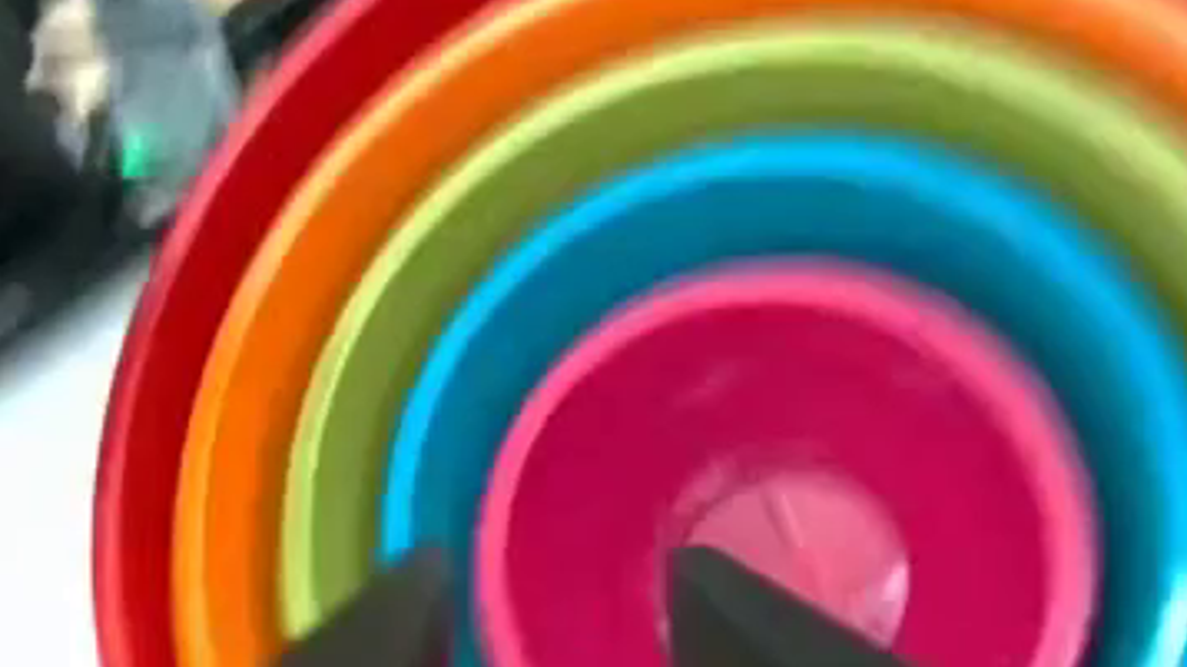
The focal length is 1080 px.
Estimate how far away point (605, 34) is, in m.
0.223
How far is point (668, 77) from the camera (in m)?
0.215
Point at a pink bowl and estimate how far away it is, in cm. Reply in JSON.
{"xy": [790, 419], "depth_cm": 21.8}
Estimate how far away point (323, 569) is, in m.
0.219
